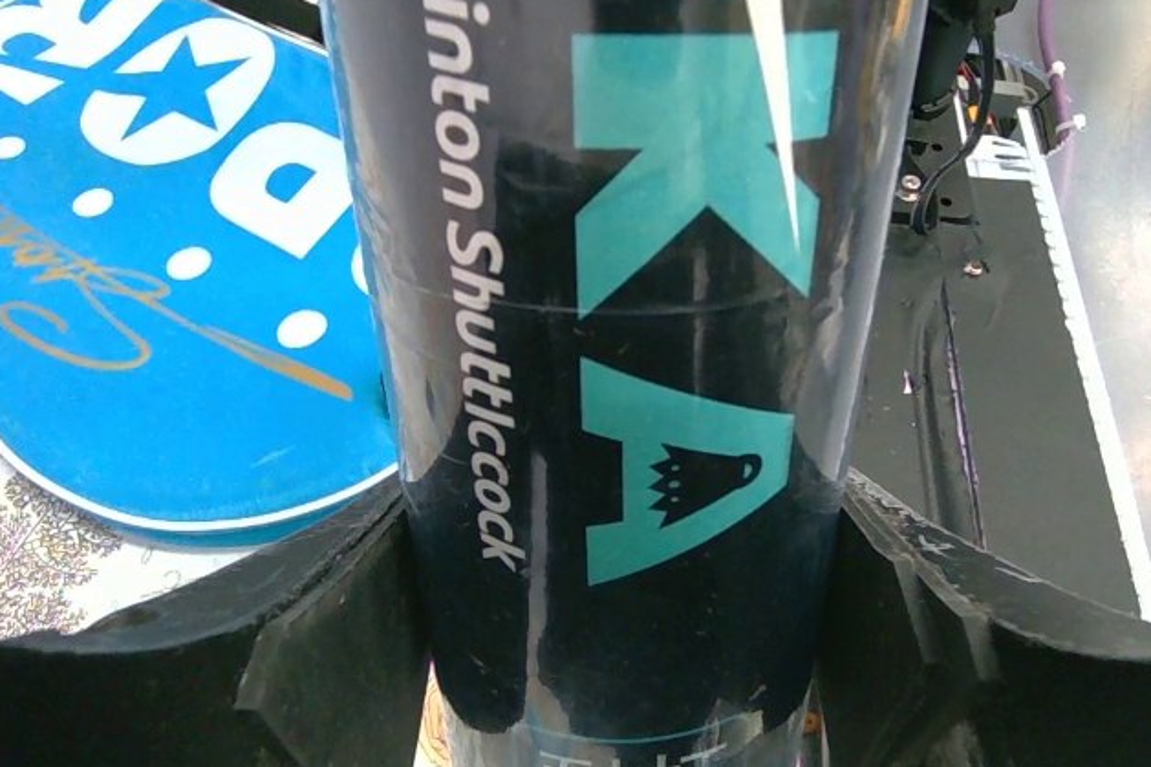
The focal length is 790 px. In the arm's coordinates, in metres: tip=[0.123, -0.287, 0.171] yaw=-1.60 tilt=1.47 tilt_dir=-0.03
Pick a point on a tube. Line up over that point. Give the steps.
Tube: pixel (624, 92)
Spot straight below the gripper: (625, 673)
Gap right in the picture ≈ -0.004 m
Gap up in the picture ≈ -0.014 m, ignoring height (the point only appears above the landing spot because of the viewpoint)
Picture right, in the arm's axes = (cos(yaw), sin(yaw)) = (cos(-1.60), sin(-1.60)) = (-0.029, -1.000)
Picture up, in the arm's axes = (-sin(yaw), cos(yaw)) = (1.000, -0.029)
Move = gap right × picture right + gap up × picture up = -0.004 × (-0.029, -1.000) + (-0.014) × (1.000, -0.029) = (-0.014, 0.004) m
Target = tip + move = (0.123, -0.287) + (-0.014, 0.004) = (0.109, -0.283) m
Length of the move = √((-0.014)² + 0.004²) = 0.015 m
Lined up before moving (within 0.02 m)? 0.015 < 0.02, so yes
